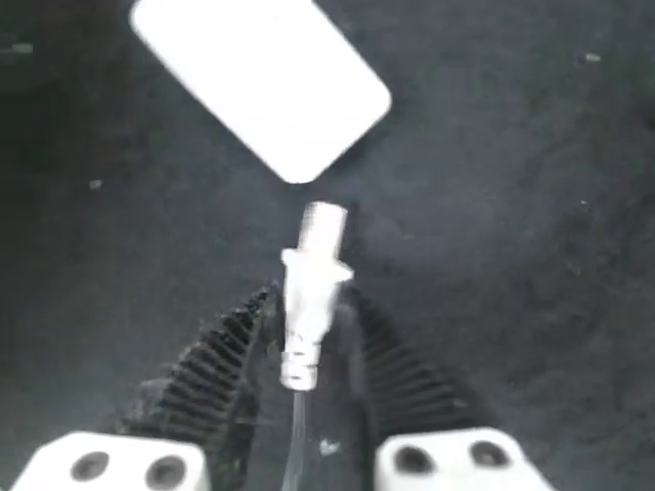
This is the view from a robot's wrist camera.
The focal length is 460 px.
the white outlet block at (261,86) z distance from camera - 8.4cm.
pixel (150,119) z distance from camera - 10.7cm.
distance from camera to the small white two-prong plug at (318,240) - 11.8cm.
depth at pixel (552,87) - 10.1cm.
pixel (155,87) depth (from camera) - 10.4cm.
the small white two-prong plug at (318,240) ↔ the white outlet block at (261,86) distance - 4.5cm.
